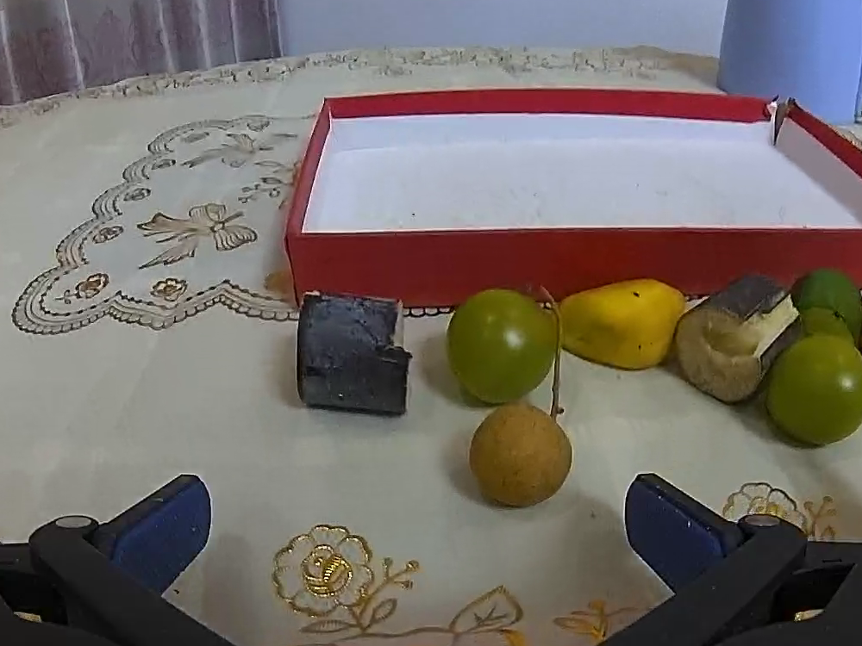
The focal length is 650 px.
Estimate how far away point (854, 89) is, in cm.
47.4
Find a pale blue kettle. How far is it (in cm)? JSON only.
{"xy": [801, 3], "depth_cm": 44.4}
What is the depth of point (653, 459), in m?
0.179
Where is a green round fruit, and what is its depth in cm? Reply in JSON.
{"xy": [499, 330], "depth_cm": 19.3}
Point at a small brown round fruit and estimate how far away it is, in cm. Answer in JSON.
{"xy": [518, 454], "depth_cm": 15.9}
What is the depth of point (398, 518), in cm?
16.5
